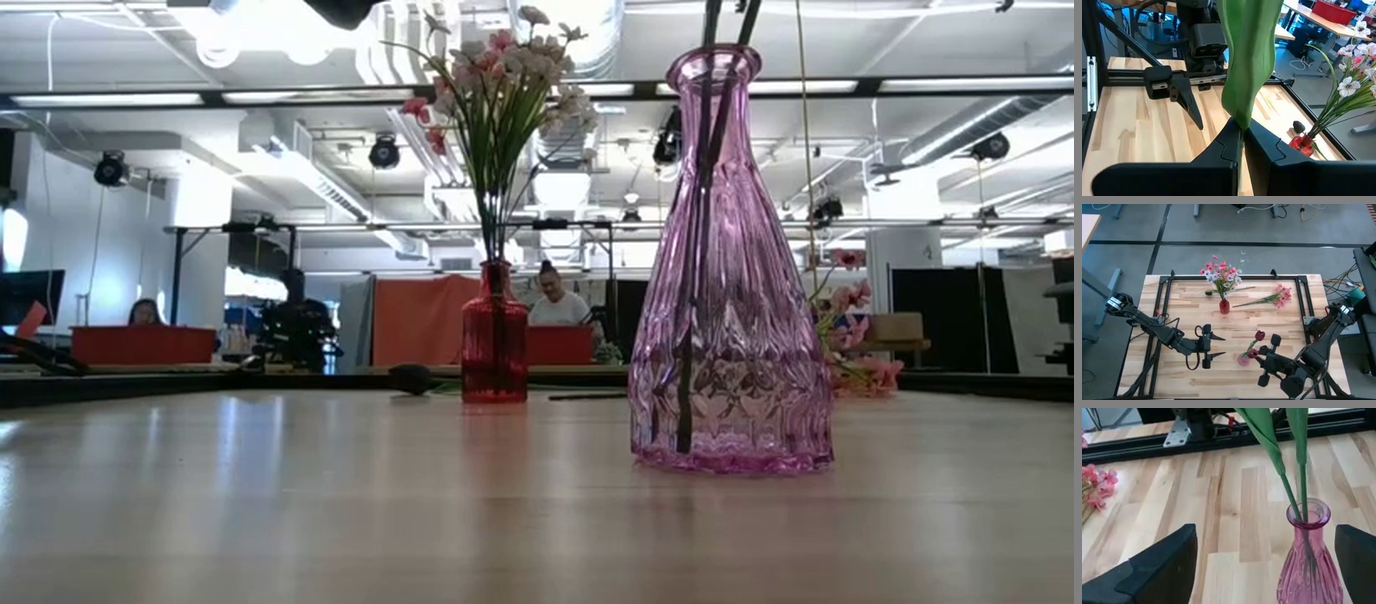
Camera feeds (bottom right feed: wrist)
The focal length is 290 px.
Question: How far apart are the fingertips and the vase at (1309,570) (m)? Number only.
Answer: 0.165

